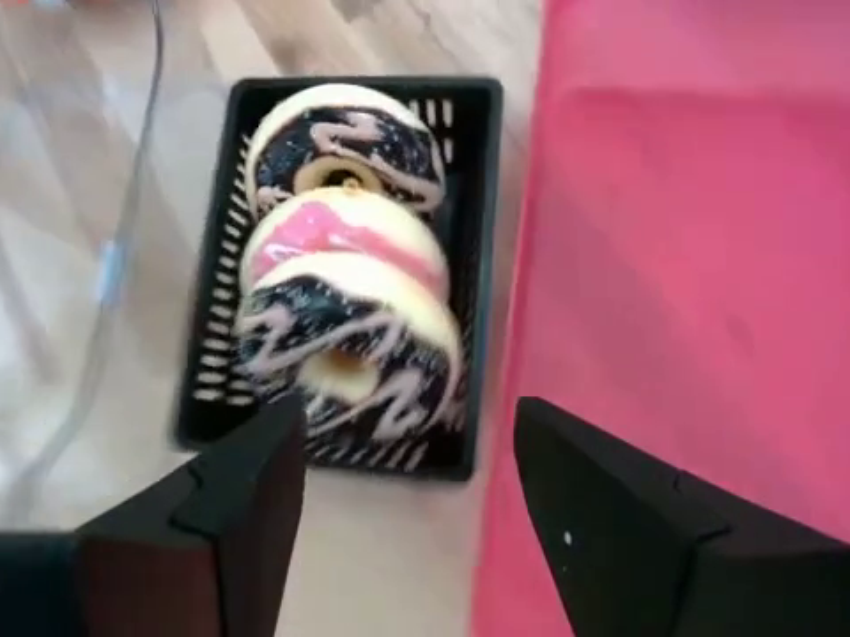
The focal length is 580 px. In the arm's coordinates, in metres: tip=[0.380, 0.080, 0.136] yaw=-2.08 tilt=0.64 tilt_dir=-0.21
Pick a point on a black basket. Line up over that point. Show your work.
Black basket: pixel (473, 266)
Where the gripper would land: (447, 439)
Offset right in the picture ≈ 0.012 m
Offset up in the picture ≈ 0.061 m
Picture right, in the arm's axes = (cos(yaw), sin(yaw)) = (cos(-2.08), sin(-2.08)) = (-0.487, -0.873)
Picture up, in the arm's axes = (-sin(yaw), cos(yaw)) = (0.873, -0.487)
Move = offset right * picture right + offset up * picture up = 0.012 * (-0.487, -0.873) + 0.061 * (0.873, -0.487) = (0.047, -0.040) m
Target = tip + move = (0.380, 0.080) + (0.047, -0.040) = (0.427, 0.040) m
Distance to move = sqrt(0.047^2 + (-0.040)^2) = 0.062 m
Lined up already (within 0.02 m)? 0.062 >= 0.02, so no
